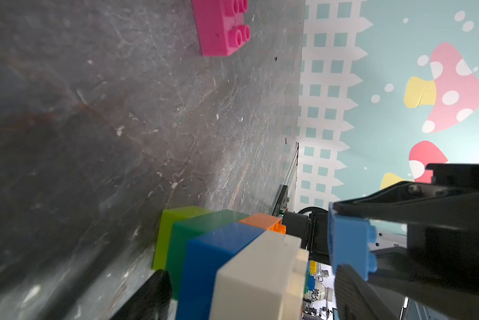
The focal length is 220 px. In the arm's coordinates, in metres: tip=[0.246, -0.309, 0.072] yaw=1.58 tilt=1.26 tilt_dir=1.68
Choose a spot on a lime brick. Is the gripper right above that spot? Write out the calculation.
Lime brick: pixel (166, 236)
Spot straight below the gripper: (173, 259)
Gap right in the picture: about 0.013 m (as if seen from straight overhead; perspective puts the point's pixel left of the landing spot)
Gap up in the picture: about -0.001 m
Picture right, in the arm's axes = (cos(yaw), sin(yaw)) = (cos(1.58), sin(1.58)) = (-0.009, 1.000)
Picture up, in the arm's axes = (-sin(yaw), cos(yaw)) = (-1.000, -0.009)
Move = gap right * picture right + gap up * picture up = 0.013 * (-0.009, 1.000) + (-0.001) * (-1.000, -0.009) = (0.001, 0.013) m
New position = tip + move = (0.246, -0.309) + (0.001, 0.013) = (0.247, -0.296) m
Distance to move = sqrt(0.001^2 + 0.013^2) = 0.013 m
Lined up (within 0.02 m)? 0.013 < 0.02, so yes
